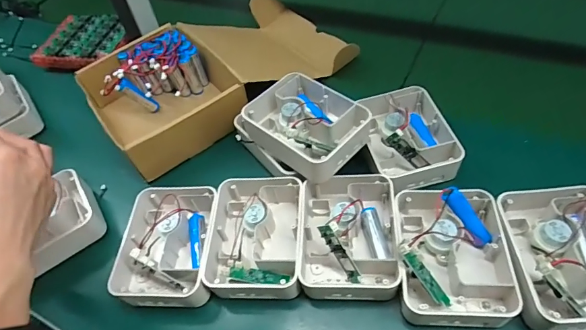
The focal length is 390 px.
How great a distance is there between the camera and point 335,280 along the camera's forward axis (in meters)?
0.403

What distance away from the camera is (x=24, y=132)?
0.584 m

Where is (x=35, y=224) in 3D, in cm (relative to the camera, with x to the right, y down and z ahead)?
(-21.8, 5.0, 33.1)

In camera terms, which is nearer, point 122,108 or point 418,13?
point 122,108

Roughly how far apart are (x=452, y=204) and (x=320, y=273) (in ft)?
0.492

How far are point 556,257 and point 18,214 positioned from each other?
0.479 m

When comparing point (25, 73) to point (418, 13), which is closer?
point (25, 73)

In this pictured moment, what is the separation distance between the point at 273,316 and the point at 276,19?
528 millimetres

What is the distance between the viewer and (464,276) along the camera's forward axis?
402mm

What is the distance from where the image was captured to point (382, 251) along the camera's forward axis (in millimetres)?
402

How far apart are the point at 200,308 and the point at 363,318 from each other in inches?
6.73

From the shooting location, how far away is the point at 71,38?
689 mm

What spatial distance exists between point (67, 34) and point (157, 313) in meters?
0.554

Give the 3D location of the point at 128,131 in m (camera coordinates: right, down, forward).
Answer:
(-0.246, -0.050, 0.585)

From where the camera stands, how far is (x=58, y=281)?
1.480 feet

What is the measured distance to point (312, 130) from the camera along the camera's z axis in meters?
0.461

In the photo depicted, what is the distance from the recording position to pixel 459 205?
378mm

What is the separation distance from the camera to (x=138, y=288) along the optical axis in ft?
1.400

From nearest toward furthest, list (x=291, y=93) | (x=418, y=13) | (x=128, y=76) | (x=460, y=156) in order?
(x=460, y=156) → (x=291, y=93) → (x=128, y=76) → (x=418, y=13)

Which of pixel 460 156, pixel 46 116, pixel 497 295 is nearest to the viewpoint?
pixel 497 295

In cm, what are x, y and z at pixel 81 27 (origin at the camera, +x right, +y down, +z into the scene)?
(-38.3, -24.9, 70.9)

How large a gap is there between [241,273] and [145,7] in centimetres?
47.0

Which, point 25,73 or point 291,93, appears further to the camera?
point 25,73
